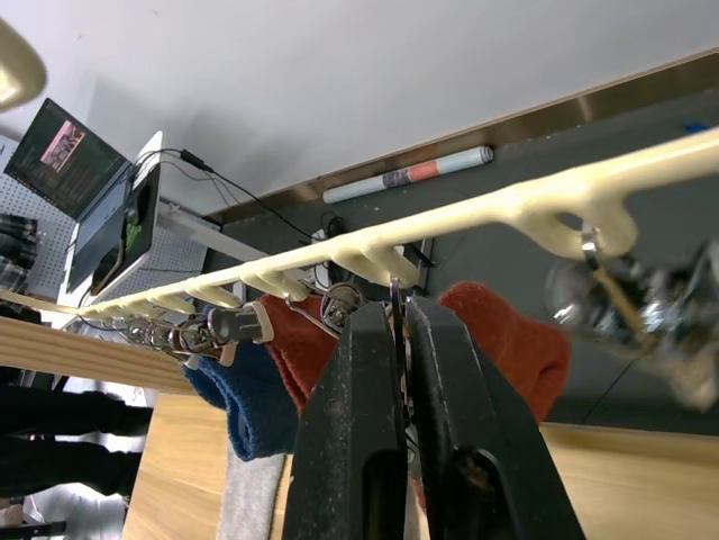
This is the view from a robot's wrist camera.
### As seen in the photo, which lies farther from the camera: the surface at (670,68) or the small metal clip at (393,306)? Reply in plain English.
That would be the surface at (670,68).

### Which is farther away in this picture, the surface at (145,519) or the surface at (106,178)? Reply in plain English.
The surface at (106,178) is the farther one.

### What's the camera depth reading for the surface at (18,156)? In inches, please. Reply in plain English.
47.4 inches from the camera.

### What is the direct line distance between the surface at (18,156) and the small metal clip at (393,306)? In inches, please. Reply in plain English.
My estimate is 58.8 inches.

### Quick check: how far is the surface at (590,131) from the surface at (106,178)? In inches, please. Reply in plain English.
My estimate is 48.6 inches.

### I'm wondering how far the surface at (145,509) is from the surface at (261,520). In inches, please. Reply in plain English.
It's about 10.2 inches.

